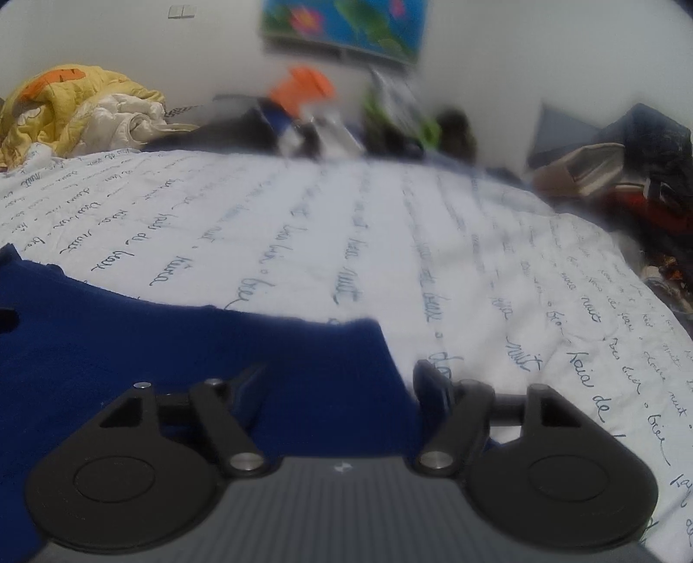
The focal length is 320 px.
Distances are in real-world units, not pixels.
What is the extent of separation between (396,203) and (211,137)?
17.96 inches

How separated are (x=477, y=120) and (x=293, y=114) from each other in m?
1.882

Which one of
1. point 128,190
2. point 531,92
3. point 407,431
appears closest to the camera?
point 407,431

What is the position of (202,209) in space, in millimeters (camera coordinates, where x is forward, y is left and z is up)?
(329, 152, 90)

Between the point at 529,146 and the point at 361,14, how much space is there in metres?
1.561

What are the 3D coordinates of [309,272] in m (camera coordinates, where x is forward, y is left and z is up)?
(0.253, 0.025, 0.014)

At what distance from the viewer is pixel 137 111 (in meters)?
0.602

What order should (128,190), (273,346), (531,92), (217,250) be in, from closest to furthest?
(273,346) < (217,250) < (128,190) < (531,92)

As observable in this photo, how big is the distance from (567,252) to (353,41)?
2.269 metres

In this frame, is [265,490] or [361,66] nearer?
[265,490]

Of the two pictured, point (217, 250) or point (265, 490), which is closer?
point (265, 490)

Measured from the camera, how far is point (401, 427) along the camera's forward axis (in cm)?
11.7

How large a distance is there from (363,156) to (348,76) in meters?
1.866

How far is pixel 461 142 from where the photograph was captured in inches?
90.54

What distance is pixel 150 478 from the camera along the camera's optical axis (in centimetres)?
4.6

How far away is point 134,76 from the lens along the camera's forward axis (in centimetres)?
141.8

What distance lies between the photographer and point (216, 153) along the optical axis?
54.9 cm

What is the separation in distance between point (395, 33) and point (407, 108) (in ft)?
2.164

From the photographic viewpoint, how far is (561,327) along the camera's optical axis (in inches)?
9.35

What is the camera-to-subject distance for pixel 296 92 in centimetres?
123.0

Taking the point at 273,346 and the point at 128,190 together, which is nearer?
the point at 273,346

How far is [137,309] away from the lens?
6.97 inches

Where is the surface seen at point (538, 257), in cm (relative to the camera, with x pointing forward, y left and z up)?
(35.8, -25.3, 4.3)
